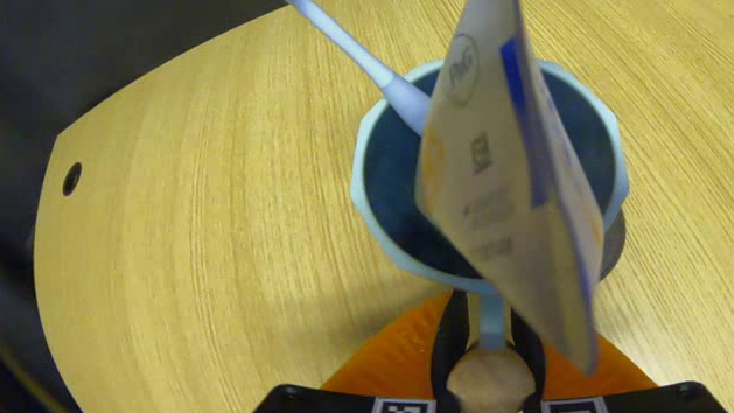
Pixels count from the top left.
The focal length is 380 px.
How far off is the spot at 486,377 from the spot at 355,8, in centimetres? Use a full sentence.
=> The direct distance between the spot at 355,8 and the spot at 486,377 works out to 39.5 cm.
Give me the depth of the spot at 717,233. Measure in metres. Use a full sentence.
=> The distance from the camera to the spot at 717,233 is 0.165 m.
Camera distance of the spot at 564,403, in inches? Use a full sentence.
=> In camera coordinates, the spot at 564,403 has a depth of 2.7 in.
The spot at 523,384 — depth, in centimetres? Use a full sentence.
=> Measured from the camera, the spot at 523,384 is 8.6 cm away.
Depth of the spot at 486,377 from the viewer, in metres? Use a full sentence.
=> From the lens, the spot at 486,377 is about 0.094 m away.
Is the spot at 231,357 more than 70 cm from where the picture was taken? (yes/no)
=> no
